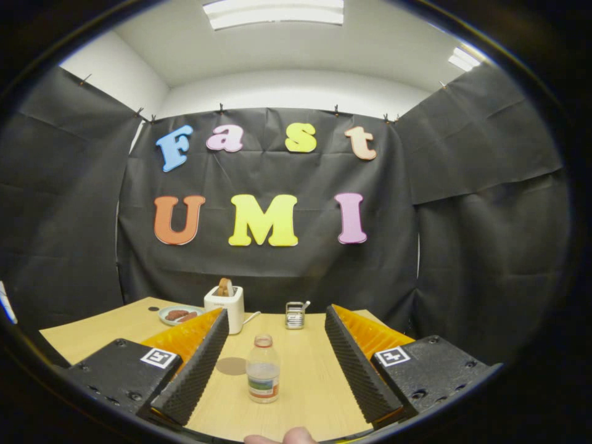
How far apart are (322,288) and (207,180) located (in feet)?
3.029

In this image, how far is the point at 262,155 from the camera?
1130mm

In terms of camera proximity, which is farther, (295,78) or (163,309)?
(295,78)

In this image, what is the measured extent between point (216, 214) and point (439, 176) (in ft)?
4.041

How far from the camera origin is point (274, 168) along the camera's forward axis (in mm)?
1112

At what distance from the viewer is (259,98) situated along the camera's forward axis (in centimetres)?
136.8

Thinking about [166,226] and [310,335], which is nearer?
[310,335]

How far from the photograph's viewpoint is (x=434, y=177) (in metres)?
0.898

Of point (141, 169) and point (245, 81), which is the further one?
point (245, 81)

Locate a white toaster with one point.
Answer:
[225, 304]

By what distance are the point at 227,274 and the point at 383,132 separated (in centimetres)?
141.1

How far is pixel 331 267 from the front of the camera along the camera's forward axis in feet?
3.153

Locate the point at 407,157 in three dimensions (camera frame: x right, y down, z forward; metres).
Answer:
(0.735, -0.481, 1.108)

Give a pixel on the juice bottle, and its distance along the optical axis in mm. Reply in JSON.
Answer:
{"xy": [264, 369], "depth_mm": 249}

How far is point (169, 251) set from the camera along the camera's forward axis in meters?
0.941

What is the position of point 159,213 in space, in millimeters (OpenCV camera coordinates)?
(-800, -70, 998)

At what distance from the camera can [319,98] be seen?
1381mm

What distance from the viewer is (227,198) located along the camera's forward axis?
104.4cm

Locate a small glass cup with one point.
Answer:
(295, 315)

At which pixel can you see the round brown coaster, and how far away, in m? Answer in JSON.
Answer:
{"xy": [232, 365], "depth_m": 0.374}

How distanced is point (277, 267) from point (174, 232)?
61.1 cm
